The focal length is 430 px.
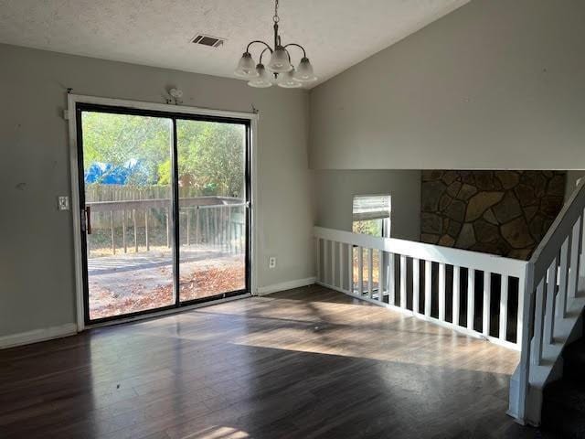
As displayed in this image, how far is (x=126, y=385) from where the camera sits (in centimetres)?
289

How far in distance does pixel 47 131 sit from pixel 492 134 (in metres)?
3.62

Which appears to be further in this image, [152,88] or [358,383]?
[152,88]

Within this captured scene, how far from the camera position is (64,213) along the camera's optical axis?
3.67 meters

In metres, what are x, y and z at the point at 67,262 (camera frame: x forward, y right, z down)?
(3.72, -1.96, 0.37)

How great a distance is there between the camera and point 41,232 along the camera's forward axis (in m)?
3.58

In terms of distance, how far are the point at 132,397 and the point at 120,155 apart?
217cm

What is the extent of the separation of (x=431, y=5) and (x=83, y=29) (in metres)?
2.72

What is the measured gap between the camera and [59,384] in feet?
9.54

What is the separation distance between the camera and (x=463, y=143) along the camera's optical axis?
358 centimetres

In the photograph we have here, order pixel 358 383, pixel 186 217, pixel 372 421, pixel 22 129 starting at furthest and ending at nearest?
1. pixel 186 217
2. pixel 22 129
3. pixel 358 383
4. pixel 372 421

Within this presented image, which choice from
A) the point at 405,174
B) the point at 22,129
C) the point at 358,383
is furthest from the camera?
the point at 405,174

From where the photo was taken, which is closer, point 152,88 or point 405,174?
point 152,88

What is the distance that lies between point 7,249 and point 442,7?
4038 millimetres

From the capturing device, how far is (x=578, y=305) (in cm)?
274

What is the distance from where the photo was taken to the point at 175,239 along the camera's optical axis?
4312 millimetres

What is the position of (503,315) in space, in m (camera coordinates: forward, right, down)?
(3.51, 1.73, 0.78)

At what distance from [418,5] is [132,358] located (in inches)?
141

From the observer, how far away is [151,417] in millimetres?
2510

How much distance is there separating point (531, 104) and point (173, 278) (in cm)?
352

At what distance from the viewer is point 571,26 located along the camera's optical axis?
9.59ft

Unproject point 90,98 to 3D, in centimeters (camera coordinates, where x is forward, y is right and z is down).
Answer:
(370, -174, -105)
